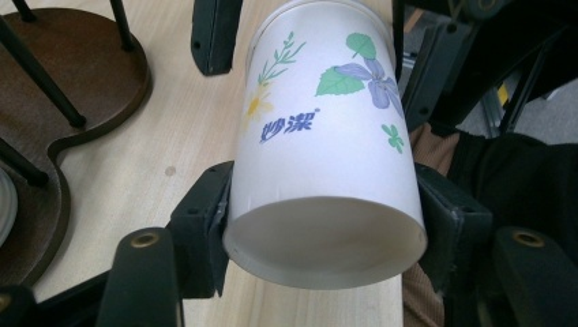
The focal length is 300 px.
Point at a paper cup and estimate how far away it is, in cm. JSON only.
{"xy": [326, 233], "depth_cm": 6.7}
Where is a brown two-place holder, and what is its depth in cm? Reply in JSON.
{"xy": [90, 57], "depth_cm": 19.0}
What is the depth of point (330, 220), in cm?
6.3
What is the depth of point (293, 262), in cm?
7.9
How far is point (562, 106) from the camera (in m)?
1.381
